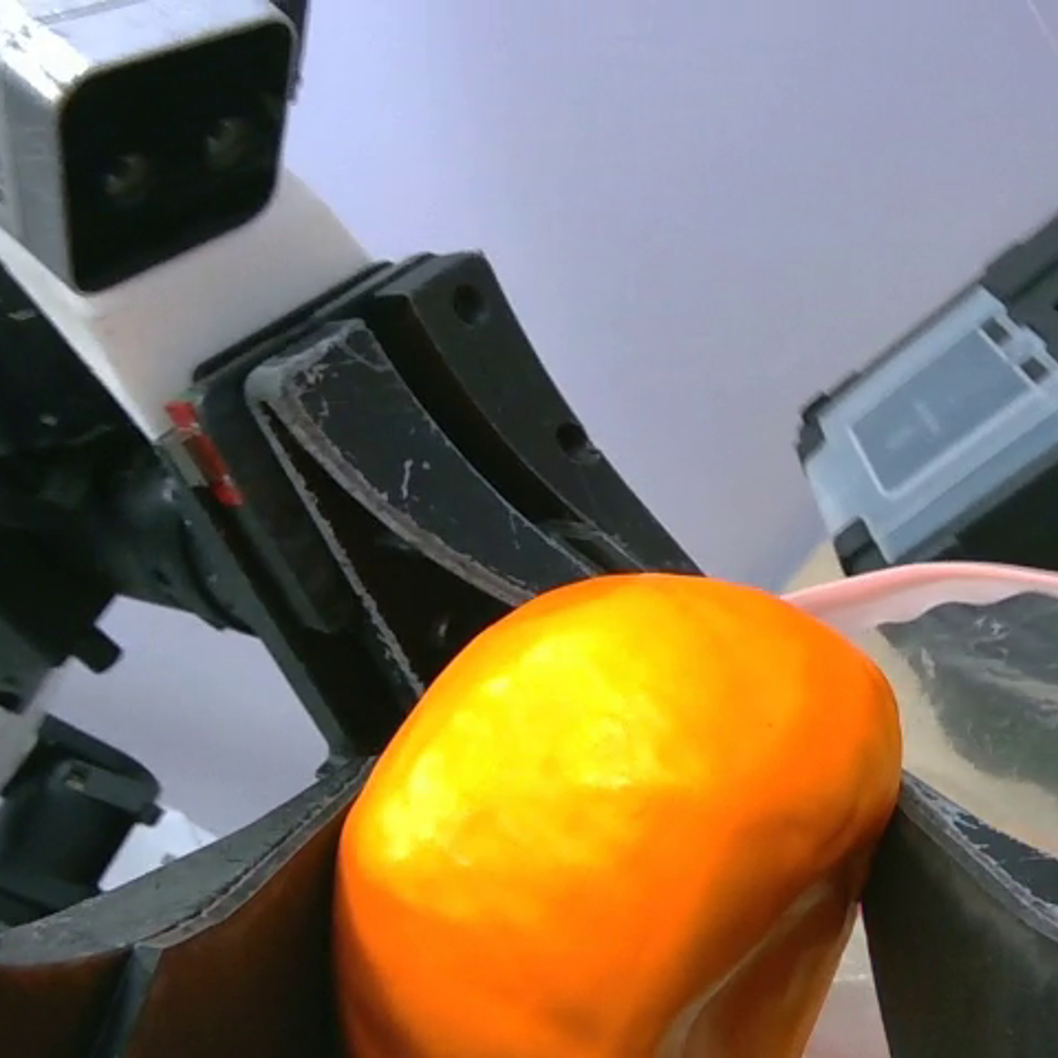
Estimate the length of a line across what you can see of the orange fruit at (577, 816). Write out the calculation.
Physical size ≈ 6.1 cm
Endpoints: (349, 816), (889, 816)
Apparent size = 889 − 349 = 540 px
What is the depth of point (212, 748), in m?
0.711
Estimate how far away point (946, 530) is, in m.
0.376
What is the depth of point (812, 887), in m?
0.103
